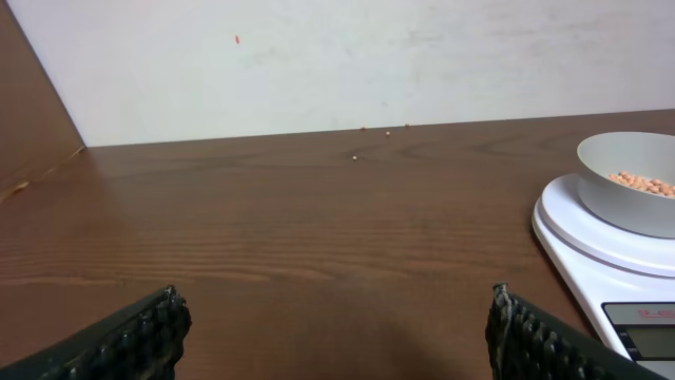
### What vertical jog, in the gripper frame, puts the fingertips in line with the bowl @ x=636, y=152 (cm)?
down by 4.0

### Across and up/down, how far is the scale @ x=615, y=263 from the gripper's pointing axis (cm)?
right by 21.8 / down by 9.7

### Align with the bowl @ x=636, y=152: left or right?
right

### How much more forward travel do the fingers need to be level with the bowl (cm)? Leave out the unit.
24.4

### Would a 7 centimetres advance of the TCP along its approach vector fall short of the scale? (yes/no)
yes

